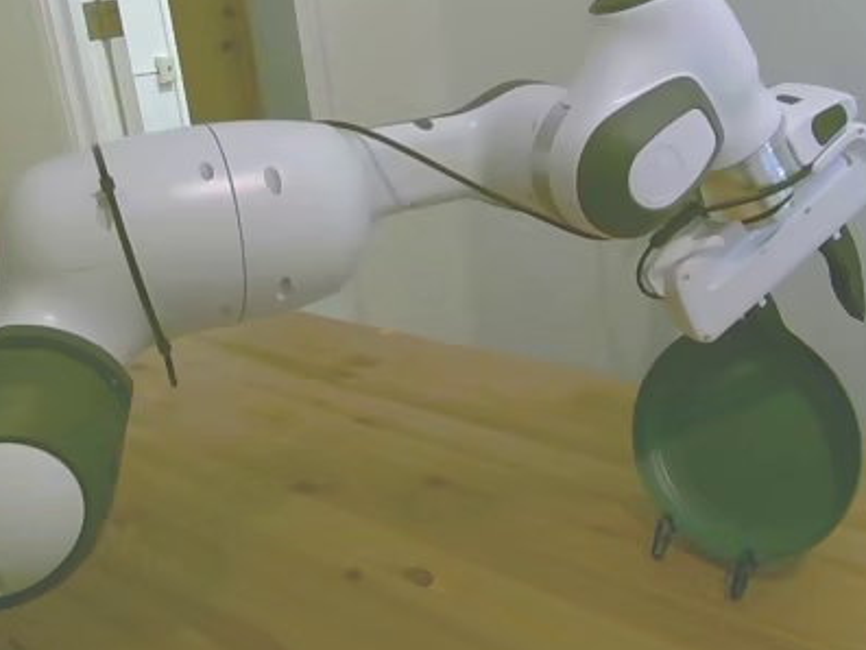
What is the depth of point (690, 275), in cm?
60.7
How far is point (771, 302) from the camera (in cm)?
64.4
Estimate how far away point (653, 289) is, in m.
0.619
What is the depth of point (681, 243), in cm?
61.4
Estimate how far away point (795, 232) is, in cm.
62.4
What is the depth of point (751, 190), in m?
0.575
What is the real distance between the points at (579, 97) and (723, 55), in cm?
9.3
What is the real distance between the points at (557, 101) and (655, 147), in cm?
7.6
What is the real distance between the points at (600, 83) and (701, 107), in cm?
6.2
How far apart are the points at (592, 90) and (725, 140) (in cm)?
10.0
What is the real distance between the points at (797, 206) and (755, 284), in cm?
6.4
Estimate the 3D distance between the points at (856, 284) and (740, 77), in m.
0.232
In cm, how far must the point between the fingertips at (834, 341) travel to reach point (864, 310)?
3.4
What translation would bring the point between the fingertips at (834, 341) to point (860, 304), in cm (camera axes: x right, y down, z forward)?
1.1, -3.2, -1.8
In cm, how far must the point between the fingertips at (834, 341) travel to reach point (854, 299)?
3.8
